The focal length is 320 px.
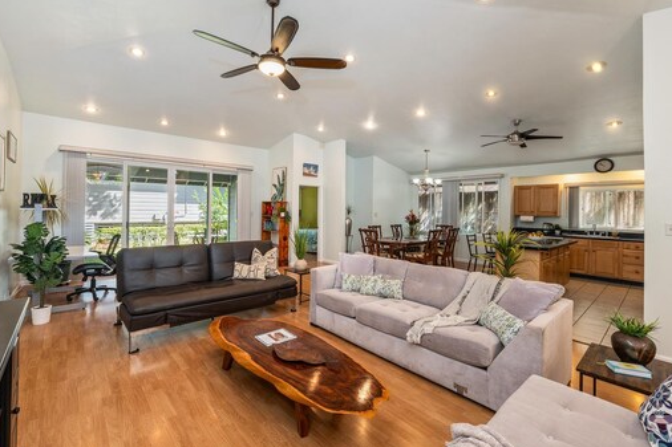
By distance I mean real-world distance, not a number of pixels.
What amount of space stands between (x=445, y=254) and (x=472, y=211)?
8.38 feet

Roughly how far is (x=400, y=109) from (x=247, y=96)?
2498 mm

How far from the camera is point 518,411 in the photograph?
1.54 meters

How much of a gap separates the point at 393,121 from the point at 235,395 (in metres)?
5.04

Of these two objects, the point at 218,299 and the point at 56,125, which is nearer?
the point at 218,299

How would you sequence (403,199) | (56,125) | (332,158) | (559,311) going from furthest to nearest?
(403,199), (332,158), (56,125), (559,311)

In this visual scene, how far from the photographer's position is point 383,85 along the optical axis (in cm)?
459

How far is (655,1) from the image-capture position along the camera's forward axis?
278cm

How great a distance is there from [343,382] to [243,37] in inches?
144

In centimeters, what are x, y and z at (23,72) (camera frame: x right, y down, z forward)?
(-409, -198, 401)

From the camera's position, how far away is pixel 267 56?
273 cm

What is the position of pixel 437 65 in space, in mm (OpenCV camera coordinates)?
(1248, -1961, 3973)

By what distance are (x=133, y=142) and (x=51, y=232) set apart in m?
2.06

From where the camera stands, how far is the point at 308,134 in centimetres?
691

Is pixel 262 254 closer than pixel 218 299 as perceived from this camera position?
No

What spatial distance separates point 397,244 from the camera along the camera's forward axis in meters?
6.13

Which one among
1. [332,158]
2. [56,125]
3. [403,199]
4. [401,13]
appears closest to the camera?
[401,13]

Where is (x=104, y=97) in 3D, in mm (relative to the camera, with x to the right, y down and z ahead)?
(-3520, -1916, 4696)

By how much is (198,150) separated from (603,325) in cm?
725

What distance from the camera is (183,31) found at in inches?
137

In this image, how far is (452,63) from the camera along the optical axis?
3.88 m

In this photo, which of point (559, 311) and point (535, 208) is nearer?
point (559, 311)

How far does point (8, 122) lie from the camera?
3.95 metres
